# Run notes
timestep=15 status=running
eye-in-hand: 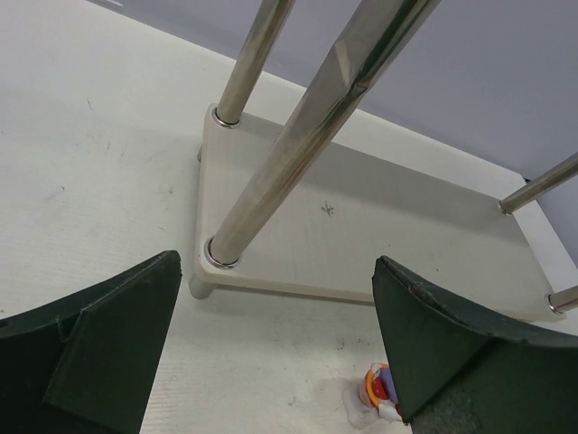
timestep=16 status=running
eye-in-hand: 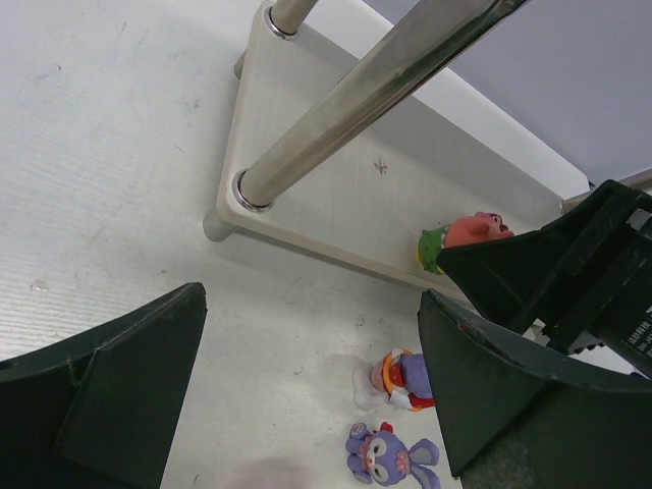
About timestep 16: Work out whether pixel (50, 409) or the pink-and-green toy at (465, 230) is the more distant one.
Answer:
The pink-and-green toy at (465, 230)
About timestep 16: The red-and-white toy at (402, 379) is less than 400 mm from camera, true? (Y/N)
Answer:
Y
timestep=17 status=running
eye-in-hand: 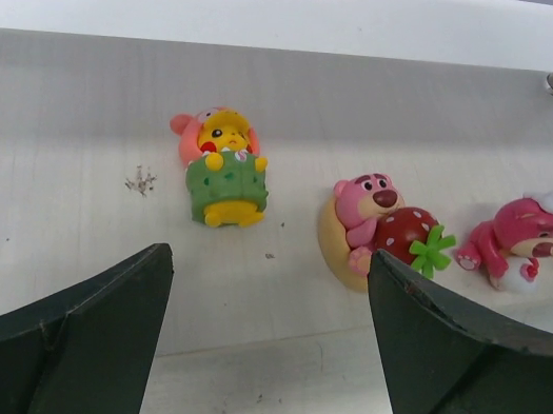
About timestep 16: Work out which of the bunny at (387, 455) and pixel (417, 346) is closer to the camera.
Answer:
The bunny at (387, 455)
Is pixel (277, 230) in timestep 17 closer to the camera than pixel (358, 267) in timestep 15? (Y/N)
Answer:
Y
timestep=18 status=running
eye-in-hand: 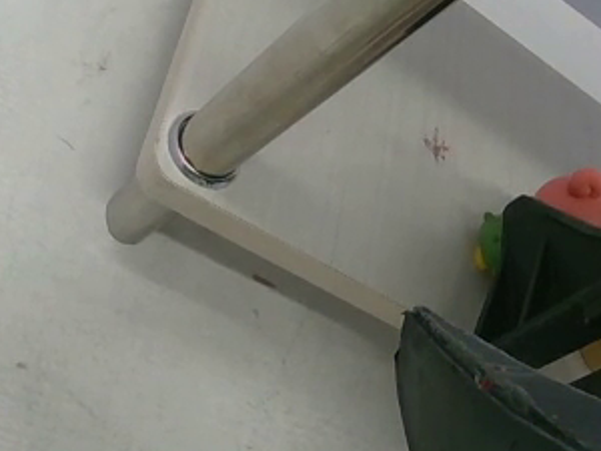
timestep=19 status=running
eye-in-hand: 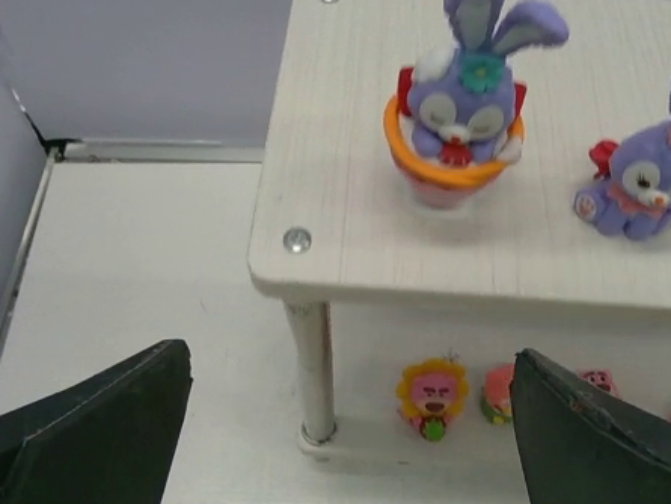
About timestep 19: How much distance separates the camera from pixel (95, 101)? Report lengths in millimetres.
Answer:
688 mm
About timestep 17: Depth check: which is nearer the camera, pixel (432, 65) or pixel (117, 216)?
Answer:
Pixel (117, 216)
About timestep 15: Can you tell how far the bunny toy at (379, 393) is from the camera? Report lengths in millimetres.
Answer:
293 mm
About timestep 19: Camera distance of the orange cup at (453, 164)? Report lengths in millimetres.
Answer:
213 mm
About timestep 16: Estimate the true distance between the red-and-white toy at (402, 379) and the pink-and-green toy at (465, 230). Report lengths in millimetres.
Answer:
121 mm
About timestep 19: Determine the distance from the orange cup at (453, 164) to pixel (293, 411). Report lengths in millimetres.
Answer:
400 mm
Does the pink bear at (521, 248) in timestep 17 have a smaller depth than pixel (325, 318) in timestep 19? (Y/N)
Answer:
Y
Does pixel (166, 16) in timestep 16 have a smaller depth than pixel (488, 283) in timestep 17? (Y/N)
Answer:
N
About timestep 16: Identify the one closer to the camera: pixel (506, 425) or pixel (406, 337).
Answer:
Pixel (506, 425)
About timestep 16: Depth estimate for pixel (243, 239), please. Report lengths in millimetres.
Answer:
319 mm
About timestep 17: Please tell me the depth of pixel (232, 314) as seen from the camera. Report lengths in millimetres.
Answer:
199 mm
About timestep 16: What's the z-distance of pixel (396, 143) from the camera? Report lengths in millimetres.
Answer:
367 mm
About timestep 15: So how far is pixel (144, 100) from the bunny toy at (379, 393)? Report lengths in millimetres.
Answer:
394 mm
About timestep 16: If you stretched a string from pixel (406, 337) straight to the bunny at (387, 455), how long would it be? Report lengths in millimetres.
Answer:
133 mm
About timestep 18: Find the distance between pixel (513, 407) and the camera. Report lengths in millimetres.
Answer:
97 mm
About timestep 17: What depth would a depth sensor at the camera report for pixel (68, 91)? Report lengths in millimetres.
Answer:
235 mm
